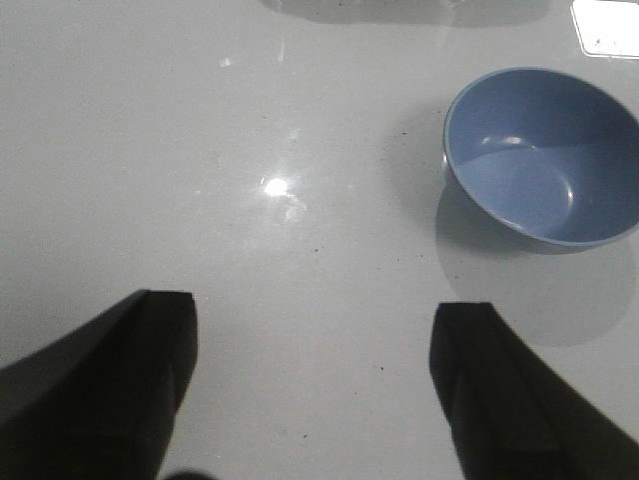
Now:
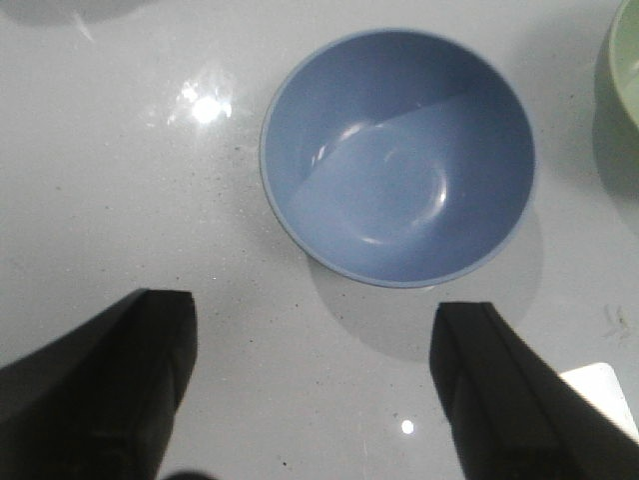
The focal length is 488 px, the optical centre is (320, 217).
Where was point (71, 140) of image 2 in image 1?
[282, 90]
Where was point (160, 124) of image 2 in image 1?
[350, 101]
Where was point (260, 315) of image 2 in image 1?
[390, 253]
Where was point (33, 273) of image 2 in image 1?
[227, 166]
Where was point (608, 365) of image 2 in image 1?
out of view
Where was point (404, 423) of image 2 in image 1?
hidden
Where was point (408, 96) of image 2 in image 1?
[552, 135]
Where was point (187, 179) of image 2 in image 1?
[359, 142]
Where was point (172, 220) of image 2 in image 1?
[340, 165]
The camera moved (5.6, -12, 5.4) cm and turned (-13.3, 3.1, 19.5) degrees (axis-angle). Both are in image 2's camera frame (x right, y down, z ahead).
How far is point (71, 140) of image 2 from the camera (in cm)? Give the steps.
Match in image 1: (282, 90)
Lens distortion: small
With the camera's turn undone = (282, 90) rotated by (13.3, -3.1, -19.5) degrees = (186, -13)
Shift in y = -13 - 140 = -153 px
Pixels from centre = -13 - 217 = -230 px
Depth = (focal length * move down - pixels from centre * move ahead) / shift = (488 * (-12) - (-230) * 5.4) / (-153) = (-5856 - (-1242)) / (-153) = -4614 / (-153) = 30.2 cm
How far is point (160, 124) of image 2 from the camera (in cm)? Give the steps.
Match in image 1: (350, 101)
Lens distortion: small
With the camera's turn undone = (350, 101) rotated by (13.3, -3.1, -19.5) degrees = (261, -25)
Shift in y = -25 - 124 = -149 px
Pixels from centre = -25 - 217 = -242 px
Depth = (focal length * move down - pixels from centre * move ahead) / shift = (488 * (-12) - (-242) * 5.4) / (-149) = (-5856 - (-1306.8)) / (-149) = -4549.2 / (-149) = 30.5 cm
